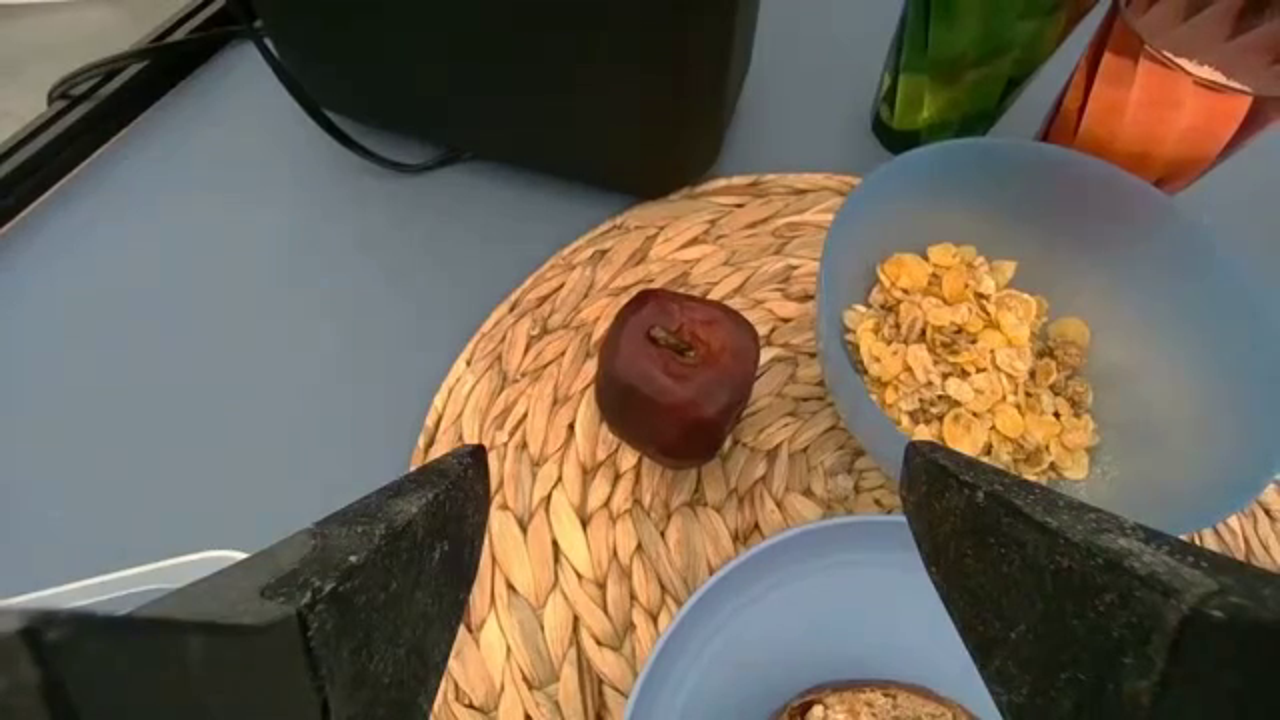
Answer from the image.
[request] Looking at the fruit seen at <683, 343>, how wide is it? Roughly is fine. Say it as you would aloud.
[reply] Fifty-three millimetres
